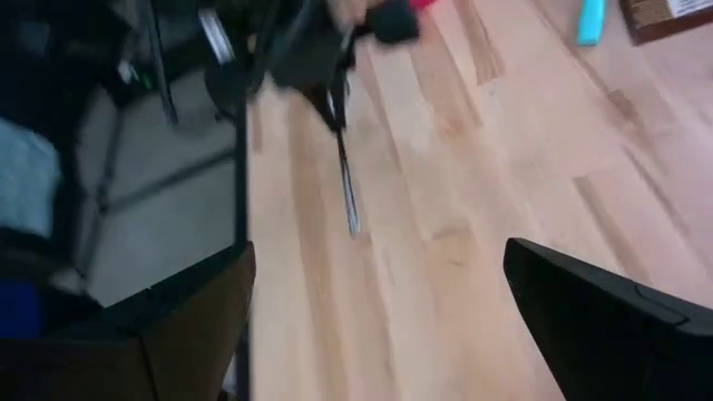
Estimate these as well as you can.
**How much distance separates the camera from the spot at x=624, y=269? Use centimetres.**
25.2 centimetres

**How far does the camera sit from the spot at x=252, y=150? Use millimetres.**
469 millimetres

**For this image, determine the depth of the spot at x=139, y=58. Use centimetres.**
65.2 centimetres

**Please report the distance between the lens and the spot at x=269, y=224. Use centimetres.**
40.4 centimetres

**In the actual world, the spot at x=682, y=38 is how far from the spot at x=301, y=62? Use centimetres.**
31.8 centimetres

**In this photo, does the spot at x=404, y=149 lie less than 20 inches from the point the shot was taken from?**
Yes

